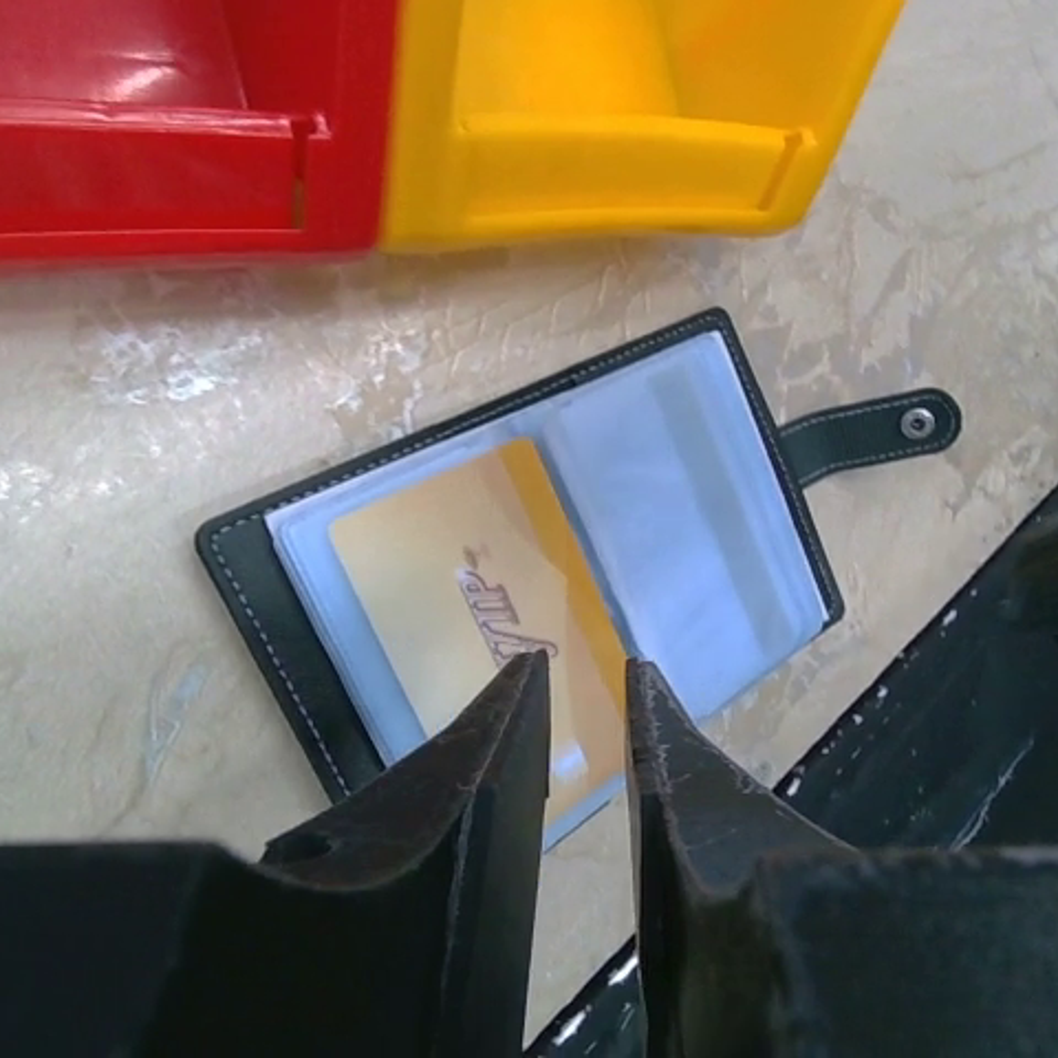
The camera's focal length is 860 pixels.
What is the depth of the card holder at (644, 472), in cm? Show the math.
Physical span ≈ 7.7 cm
Edge pixels: (538, 384), (653, 658)
Span in pixels = √((653 - 538)² + (658 - 384)²) = 297 px
Distance from the camera = focal length × physical span / span in pixels = 860 × 7.7 / 297 = 22.3 cm
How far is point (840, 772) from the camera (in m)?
0.269
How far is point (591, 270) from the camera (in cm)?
23.4
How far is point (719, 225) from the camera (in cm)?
21.9
